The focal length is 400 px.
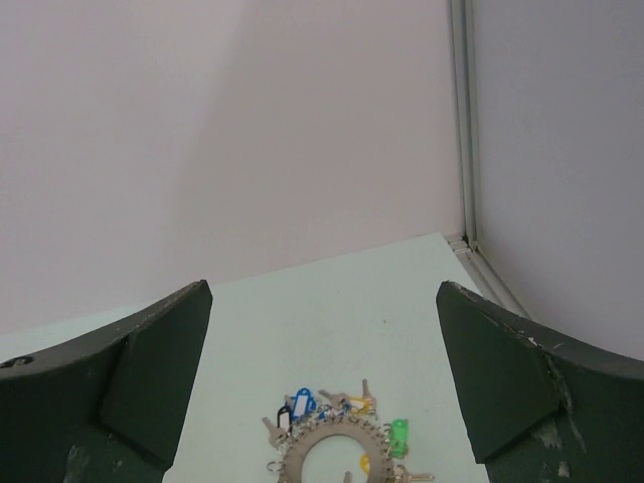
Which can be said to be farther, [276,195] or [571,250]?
[276,195]

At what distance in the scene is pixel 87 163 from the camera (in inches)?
28.73

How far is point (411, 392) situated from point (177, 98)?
61.1 cm

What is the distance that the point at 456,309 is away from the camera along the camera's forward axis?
0.419 ft

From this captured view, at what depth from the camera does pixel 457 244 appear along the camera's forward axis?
0.815 meters

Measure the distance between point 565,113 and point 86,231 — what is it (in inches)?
33.96

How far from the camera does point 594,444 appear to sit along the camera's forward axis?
2.55 inches

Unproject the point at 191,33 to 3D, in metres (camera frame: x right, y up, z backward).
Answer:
(-0.219, 0.341, -0.632)

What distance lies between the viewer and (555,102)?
1.611 ft

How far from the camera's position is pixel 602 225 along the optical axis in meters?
0.462

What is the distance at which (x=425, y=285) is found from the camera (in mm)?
719

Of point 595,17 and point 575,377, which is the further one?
point 595,17

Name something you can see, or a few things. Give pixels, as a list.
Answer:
- keyring (338,428)

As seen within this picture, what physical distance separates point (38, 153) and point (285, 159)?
0.450m

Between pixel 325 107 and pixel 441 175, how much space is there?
10.80 inches

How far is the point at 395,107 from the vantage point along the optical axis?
28.37 inches

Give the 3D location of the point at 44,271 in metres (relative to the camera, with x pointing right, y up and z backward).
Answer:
(-0.611, -0.059, -0.844)

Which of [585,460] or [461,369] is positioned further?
[461,369]
